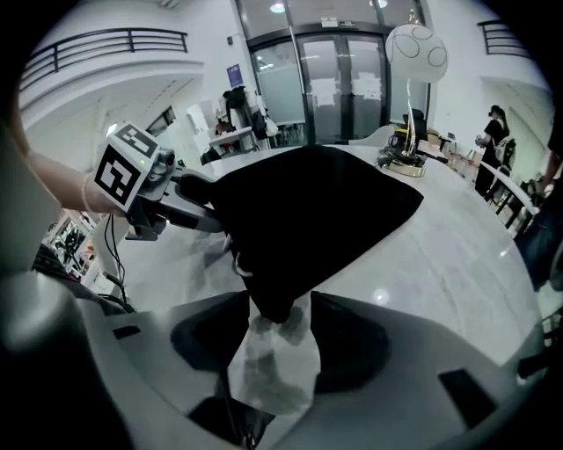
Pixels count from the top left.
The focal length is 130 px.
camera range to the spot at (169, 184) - 144 millimeters.
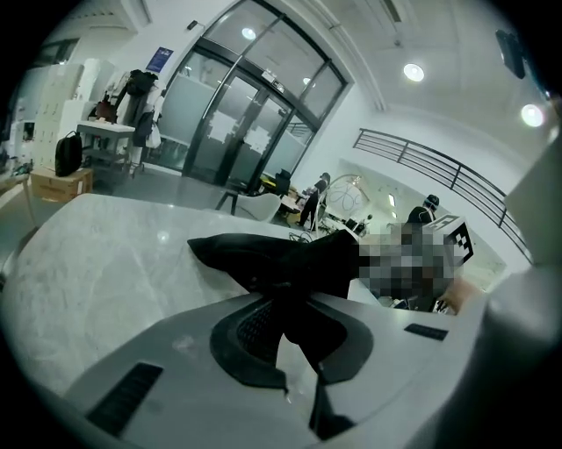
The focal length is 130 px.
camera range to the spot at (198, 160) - 2317 millimeters.
